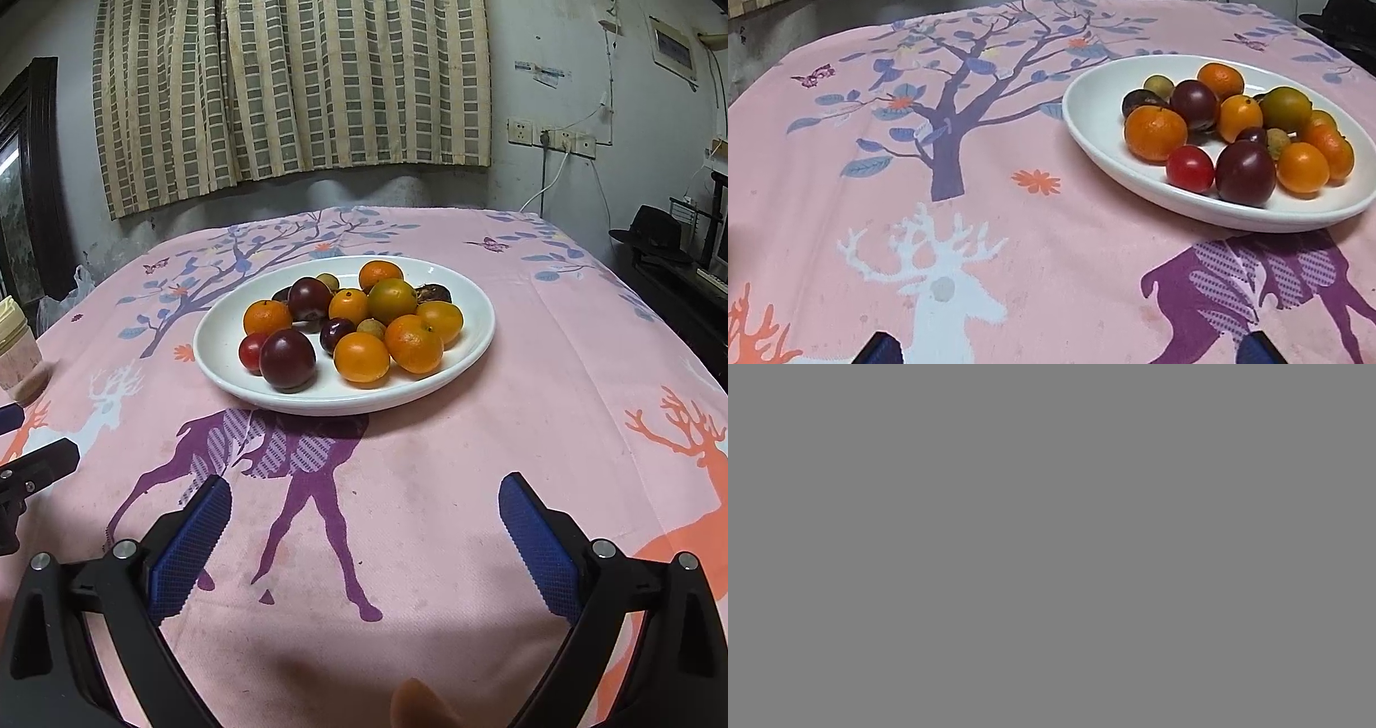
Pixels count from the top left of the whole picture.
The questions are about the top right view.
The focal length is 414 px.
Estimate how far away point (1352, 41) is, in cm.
92.2
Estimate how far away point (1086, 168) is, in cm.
28.9
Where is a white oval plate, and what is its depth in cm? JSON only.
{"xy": [1100, 118], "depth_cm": 32.1}
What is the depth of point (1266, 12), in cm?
64.6
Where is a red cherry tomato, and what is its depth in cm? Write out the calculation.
Location: (1188, 170)
Opposite edges: (1167, 160), (1215, 176)
Size in the image = sqrt((1215 - 1167)^2 + (176 - 160)^2) = 51 px
Physical size ≈ 3.1 cm
Depth = focal length * physical size / size in the image = 414 * 3.1 / 51 = 25.2 cm
